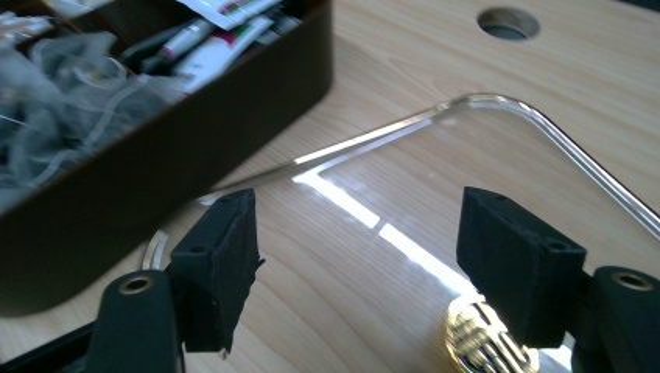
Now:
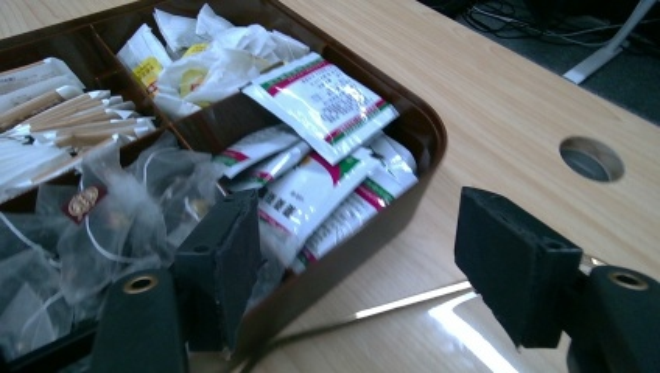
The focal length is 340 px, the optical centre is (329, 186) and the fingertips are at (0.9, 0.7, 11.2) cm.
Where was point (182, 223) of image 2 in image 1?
[76, 87]
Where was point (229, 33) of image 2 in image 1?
out of view
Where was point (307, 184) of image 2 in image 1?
[207, 55]
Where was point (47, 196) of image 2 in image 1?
out of view
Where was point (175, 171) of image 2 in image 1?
[68, 52]
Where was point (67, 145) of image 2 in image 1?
out of view
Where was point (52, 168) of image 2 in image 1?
out of view
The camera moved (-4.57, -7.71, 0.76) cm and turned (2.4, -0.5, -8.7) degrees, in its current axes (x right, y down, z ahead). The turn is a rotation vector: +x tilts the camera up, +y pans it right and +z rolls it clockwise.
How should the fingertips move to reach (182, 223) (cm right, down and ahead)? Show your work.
Same point in image 1: (76, 87)
Lens distortion: small
With the camera's turn undone = (76, 87) rotated by (-2.4, 0.5, 8.7) degrees = (100, 67)
Shift in y = 67 - 223 = -156 px
Pixels from centre = 67 - 186 = -119 px
Depth = (focal length * move down - pixels from centre * move ahead) / shift = (340 * (-7.71) - (-119) * 0.76) / (-156) = (-2621.4 - (-90.44)) / (-156) = -2530.96 / (-156) = 16.2 cm
Right of the camera = (x - centre x) * depth / focal length = (182 - 329) * 16.2 / 340 = -7.0 cm
Down from the camera = (y - centre y) * depth / focal length = (223 - 186) * 16.2 / 340 = 1.8 cm
Offset = (right, down, depth) - fingertips = (-7.0, 1.8, 16.2) - (0.9, 0.7, 11.2) = (-7.9, 1.1, 5.0) cm
If I closed now, would that point be between the fingertips? no
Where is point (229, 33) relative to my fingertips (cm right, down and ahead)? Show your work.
Same point in image 1: out of view, so can't triangulate
Estimated depth ~ 25.7 cm
Right of the camera = (x - centre x) * depth / focal length = (229 - 329) * 25.7 / 340 = -7.6 cm
Down from the camera = (y - centre y) * depth / focal length = (33 - 186) * 25.7 / 340 = -11.6 cm
Offset = (right, down, depth) - fingertips = (-7.6, -11.6, 25.7) - (0.9, 0.7, 11.2) = (-8.5, -12.3, 14.5) cm
If I closed now, would that point be between the fingertips? no
